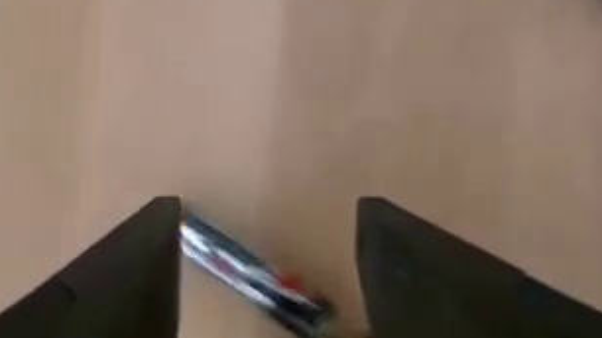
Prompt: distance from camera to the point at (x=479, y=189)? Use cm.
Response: Somewhere near 13.5 centimeters.

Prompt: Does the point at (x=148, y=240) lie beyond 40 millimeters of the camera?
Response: Yes.

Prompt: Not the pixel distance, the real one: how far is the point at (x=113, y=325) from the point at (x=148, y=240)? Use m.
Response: That's roughly 0.022 meters.

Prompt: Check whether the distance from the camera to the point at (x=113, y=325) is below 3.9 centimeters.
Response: No.

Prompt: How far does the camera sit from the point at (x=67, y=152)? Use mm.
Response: Maybe 145 millimeters.

